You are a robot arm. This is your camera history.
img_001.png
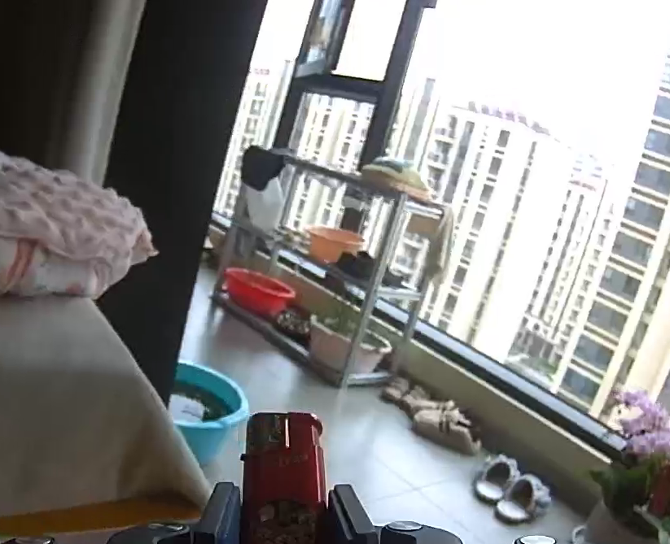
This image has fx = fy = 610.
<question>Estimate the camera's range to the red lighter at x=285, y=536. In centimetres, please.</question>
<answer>12cm from the camera.</answer>
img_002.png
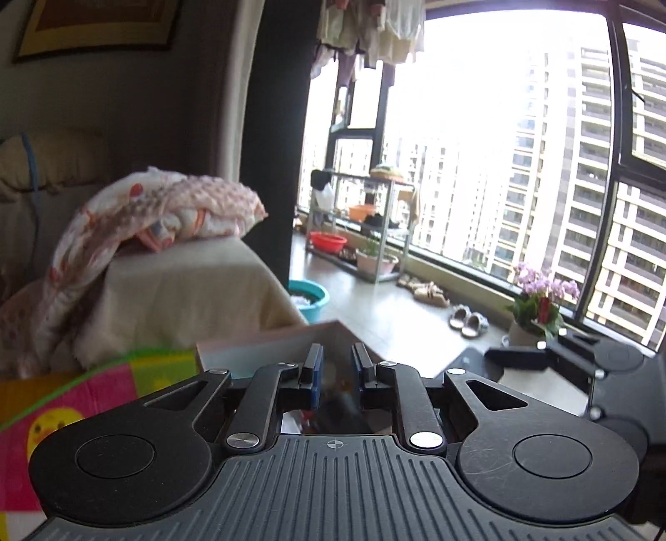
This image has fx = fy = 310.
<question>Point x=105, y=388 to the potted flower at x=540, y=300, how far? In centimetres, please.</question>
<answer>About 174cm apart.</answer>
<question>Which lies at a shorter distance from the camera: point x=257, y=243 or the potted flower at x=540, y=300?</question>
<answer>The closer one is point x=257, y=243.</answer>
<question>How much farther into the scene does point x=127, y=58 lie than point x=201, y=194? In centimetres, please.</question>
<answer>Just about 31cm.</answer>
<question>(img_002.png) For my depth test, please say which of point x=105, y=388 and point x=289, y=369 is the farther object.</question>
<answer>point x=105, y=388</answer>
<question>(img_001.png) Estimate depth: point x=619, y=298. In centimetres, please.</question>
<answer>I'd say 203cm.</answer>
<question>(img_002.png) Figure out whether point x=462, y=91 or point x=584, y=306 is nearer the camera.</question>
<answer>Point x=584, y=306 is nearer.</answer>
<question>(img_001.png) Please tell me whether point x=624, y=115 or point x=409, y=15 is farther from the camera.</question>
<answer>Point x=409, y=15 is the farther one.</answer>
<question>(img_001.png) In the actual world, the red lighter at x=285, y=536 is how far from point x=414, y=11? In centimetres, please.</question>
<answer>Roughly 280cm.</answer>
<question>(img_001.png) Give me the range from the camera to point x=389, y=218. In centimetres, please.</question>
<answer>Estimated at 212cm.</answer>
